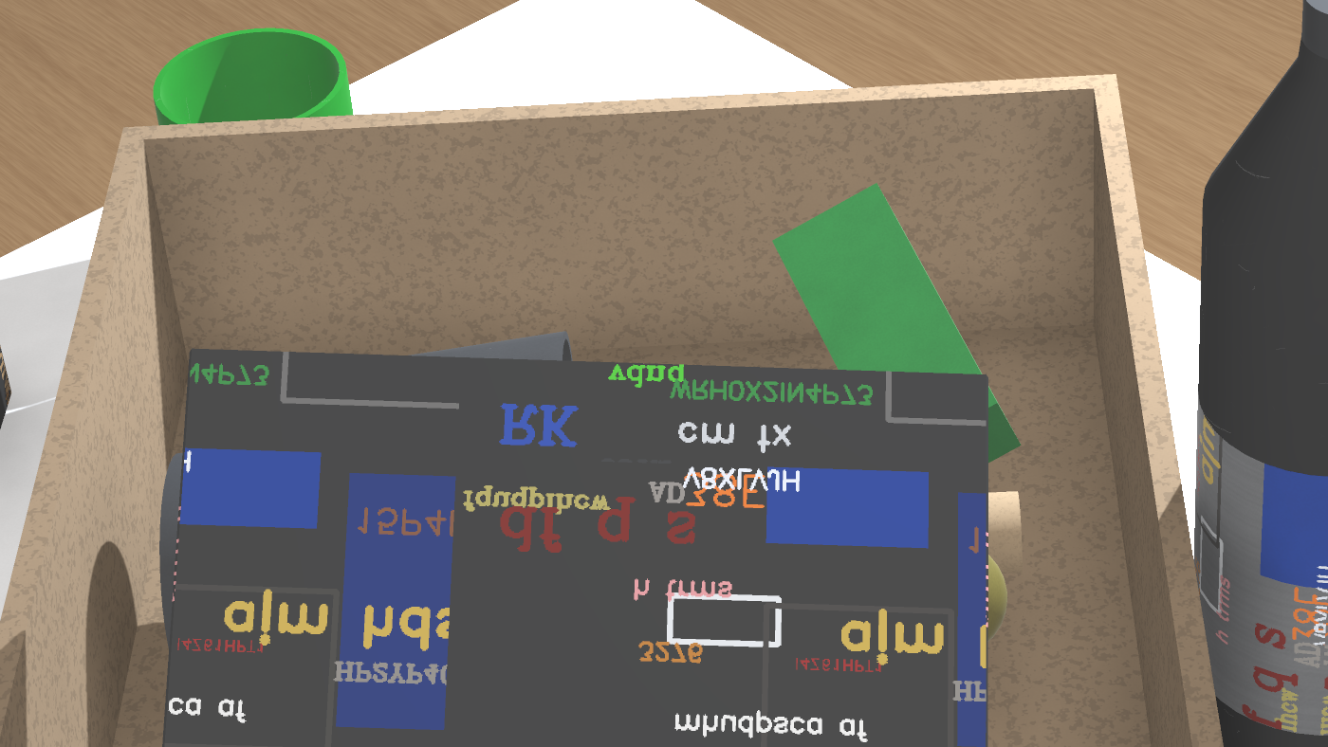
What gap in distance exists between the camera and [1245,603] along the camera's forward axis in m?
1.18

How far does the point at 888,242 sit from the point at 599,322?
0.544ft

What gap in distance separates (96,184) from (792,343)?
1.66m

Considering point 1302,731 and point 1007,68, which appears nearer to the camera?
point 1302,731

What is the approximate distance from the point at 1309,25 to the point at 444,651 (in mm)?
332

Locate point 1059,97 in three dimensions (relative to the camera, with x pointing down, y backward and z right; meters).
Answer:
(-0.110, -1.383, 0.157)

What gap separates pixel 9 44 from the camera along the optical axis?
3215mm

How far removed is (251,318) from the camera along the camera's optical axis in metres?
1.46

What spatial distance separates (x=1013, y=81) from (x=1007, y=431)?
166 mm

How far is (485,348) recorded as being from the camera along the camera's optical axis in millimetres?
1364

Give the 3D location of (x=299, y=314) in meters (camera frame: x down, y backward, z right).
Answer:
(-0.025, -1.455, -0.152)

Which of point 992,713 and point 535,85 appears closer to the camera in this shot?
point 992,713

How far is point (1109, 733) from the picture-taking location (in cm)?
125.9

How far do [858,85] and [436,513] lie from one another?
6.488 ft

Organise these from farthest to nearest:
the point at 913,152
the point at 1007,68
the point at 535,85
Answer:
the point at 1007,68
the point at 535,85
the point at 913,152

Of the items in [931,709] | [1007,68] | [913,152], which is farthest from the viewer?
[1007,68]

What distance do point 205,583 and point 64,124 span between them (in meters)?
2.05

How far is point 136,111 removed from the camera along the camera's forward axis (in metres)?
3.11

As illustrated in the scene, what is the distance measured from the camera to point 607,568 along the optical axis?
1.11 meters

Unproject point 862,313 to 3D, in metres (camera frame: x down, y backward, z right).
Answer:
(-0.023, -1.325, 0.076)

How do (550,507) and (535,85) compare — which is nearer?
(550,507)

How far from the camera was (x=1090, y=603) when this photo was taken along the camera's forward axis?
131.5 cm

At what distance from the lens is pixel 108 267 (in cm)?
133.3
